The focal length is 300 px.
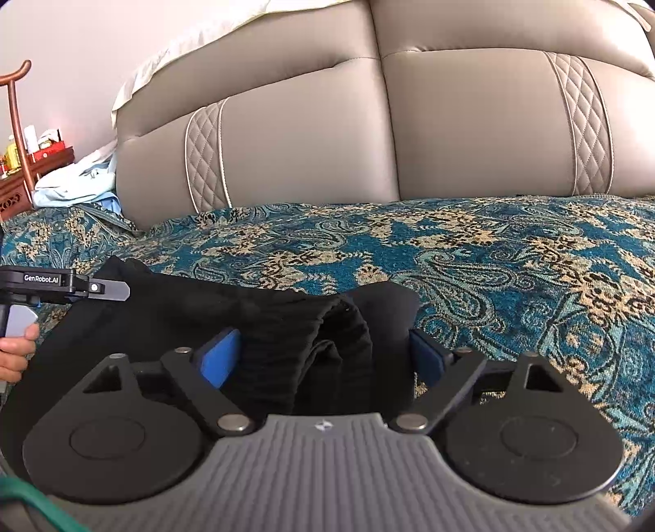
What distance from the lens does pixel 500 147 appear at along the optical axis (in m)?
0.38

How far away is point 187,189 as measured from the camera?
0.54 m

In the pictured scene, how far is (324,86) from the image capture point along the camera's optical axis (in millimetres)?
447

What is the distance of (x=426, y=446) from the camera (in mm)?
47

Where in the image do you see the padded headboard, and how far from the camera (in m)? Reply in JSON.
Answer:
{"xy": [450, 122], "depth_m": 0.397}

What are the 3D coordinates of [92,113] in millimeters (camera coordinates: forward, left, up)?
(943, 1020, 641)

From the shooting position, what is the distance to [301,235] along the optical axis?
1.080 feet

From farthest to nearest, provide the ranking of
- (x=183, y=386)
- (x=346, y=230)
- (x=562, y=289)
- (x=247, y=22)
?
1. (x=247, y=22)
2. (x=346, y=230)
3. (x=562, y=289)
4. (x=183, y=386)

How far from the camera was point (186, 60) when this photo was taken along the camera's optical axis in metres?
0.51

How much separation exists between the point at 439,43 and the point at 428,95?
0.12 metres

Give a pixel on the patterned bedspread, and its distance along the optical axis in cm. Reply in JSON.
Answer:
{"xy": [512, 262], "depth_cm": 19.5}

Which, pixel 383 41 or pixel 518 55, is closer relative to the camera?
pixel 518 55

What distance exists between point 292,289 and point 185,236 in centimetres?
31.0

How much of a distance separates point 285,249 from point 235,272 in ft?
0.18

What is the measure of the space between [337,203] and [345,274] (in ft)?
0.88

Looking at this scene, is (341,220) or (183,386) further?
(341,220)

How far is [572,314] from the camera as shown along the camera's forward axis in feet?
0.44

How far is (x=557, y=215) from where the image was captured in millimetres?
247

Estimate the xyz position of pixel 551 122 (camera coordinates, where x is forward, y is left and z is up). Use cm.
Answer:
(32.9, -34.4, 20.5)
